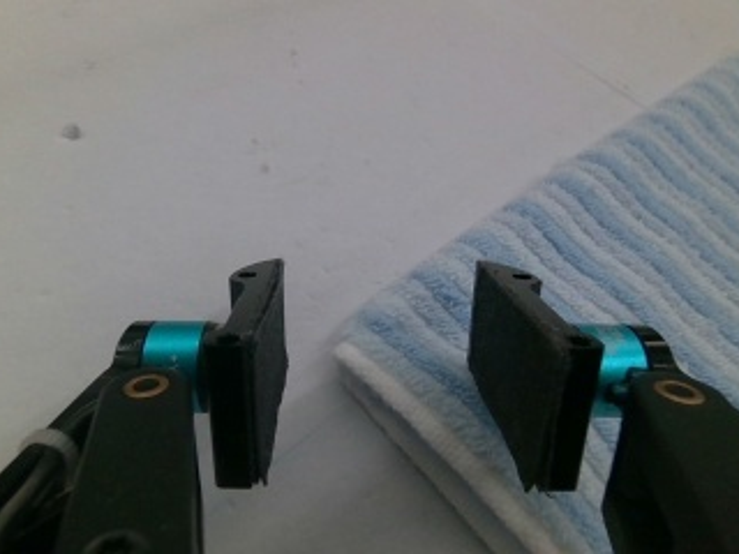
Find the depth of the point at [499, 481]. I need it in cm.
10.1 centimetres.
The towel at [650, 231] is how far from the point at [543, 218] (cm)?
3.8 centimetres.
Relative to the camera, is the towel at [650, 231] farther off than the point at [474, 448]? Write 1 for yes and 0 for no.
1
Taking depth into account, what's the distance between the point at [603, 455] and the point at [735, 421] (cm)?
3.8 centimetres.
How far from the camera would you say the point at [603, 455] is (cm)?
10.0 centimetres.
Range to the point at [735, 421] (cm)?
6.5 centimetres.
